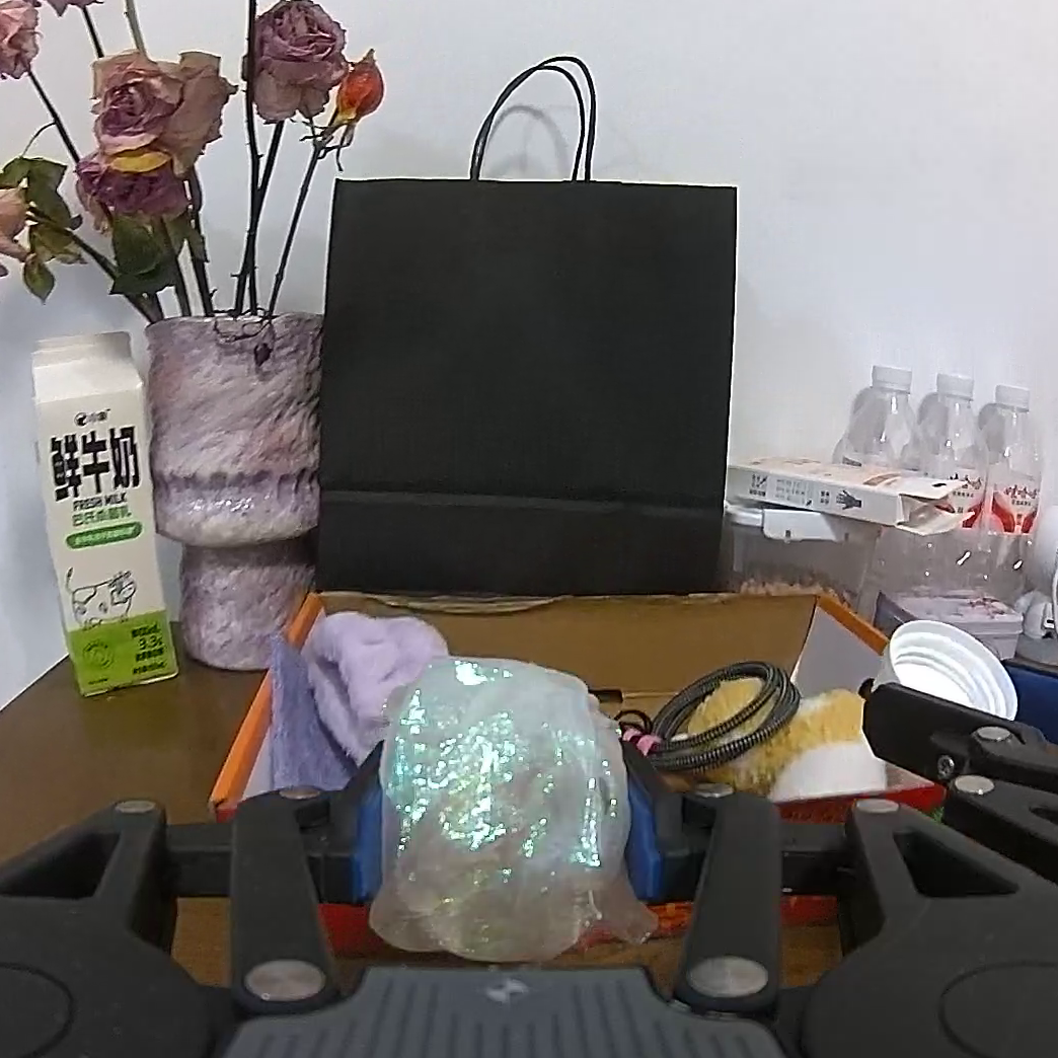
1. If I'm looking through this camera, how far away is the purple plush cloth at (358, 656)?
12.1 inches
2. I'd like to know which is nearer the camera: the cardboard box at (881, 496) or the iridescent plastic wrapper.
the iridescent plastic wrapper
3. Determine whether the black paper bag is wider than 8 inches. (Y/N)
Y
